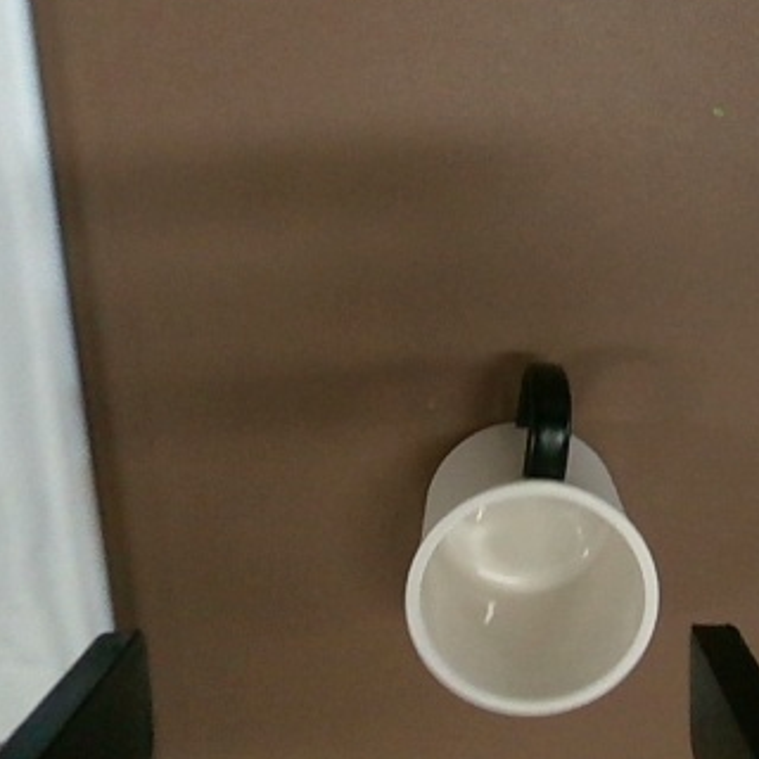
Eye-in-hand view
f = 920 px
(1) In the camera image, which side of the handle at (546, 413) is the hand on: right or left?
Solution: left
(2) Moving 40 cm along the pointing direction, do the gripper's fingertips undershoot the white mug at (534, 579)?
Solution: nope
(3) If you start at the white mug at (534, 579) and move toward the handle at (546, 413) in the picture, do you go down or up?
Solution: up
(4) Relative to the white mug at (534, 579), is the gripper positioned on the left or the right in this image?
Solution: left
